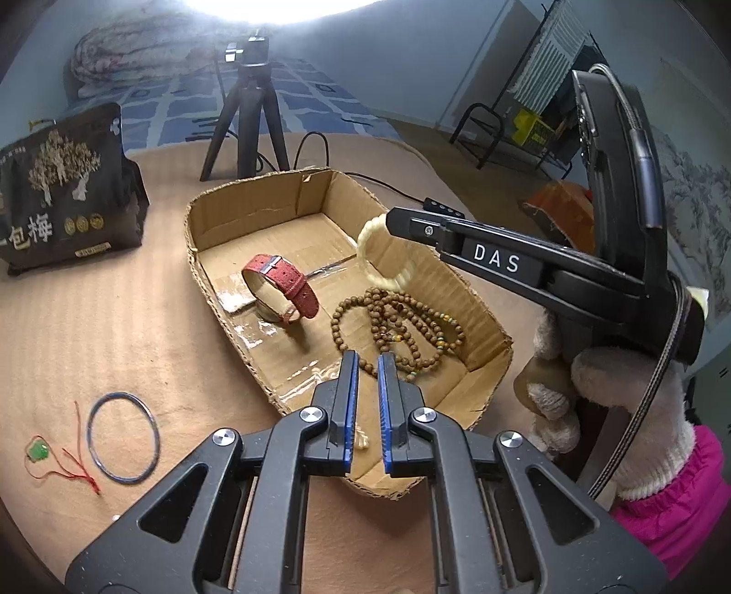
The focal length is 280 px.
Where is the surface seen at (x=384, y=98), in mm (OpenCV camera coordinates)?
(113, -1194, 1476)

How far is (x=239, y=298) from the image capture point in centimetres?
21.7

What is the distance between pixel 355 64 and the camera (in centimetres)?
121.0

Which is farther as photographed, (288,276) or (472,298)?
(472,298)

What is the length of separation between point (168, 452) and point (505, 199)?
1.707 m

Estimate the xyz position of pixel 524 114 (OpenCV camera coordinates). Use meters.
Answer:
(1.118, -1.232, 1.483)

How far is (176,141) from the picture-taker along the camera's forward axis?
343 mm

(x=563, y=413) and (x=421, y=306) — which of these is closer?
(x=563, y=413)

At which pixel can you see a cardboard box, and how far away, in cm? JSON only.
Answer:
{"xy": [256, 201], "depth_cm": 24.7}

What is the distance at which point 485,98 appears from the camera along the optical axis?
65.84 inches

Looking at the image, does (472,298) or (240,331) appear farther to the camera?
(472,298)

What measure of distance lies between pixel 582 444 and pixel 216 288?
0.909 ft

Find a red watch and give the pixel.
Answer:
[283, 293]

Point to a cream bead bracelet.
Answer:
(386,256)

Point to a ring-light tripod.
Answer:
(247, 114)

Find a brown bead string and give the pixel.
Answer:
(402, 325)

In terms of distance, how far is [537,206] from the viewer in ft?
4.416

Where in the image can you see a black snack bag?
(64, 192)

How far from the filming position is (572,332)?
0.099 m

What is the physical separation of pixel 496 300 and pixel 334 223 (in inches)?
8.74

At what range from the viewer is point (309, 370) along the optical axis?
20.3 centimetres

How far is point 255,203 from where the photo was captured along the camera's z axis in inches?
9.73

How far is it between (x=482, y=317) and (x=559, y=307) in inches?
6.23
